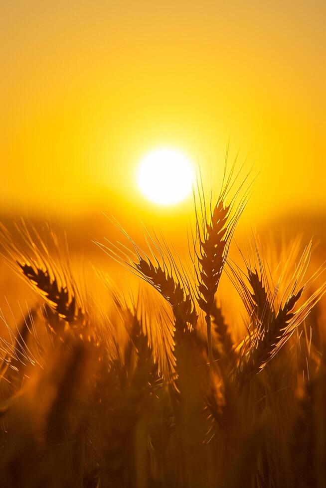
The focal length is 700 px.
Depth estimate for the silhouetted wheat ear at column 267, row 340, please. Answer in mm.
491 mm.
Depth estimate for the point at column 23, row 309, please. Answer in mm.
566 mm.
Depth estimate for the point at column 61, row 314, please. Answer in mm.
512 mm.
